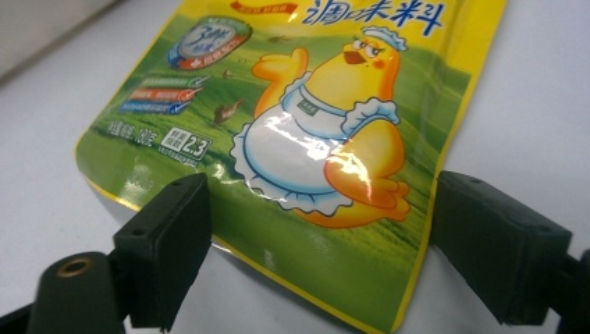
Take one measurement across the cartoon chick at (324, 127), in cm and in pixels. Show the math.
Real span ≈ 5.1 cm
Edge pixels: (242, 130), (395, 126)
Apparent span = √((395 - 242)² + (130 - 126)²) = 153 px
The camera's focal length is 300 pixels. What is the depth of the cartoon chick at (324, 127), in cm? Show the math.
Distance from the camera = focal length × real span / apparent span = 300 × 5.1 / 153 = 10.0 cm
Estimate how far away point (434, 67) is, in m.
0.11
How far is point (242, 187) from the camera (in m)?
0.09
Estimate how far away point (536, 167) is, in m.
0.10
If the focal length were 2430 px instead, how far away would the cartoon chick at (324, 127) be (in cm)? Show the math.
Distance from the camera = focal length × real span / apparent span = 2430 × 5.1 / 153 = 81.0 cm
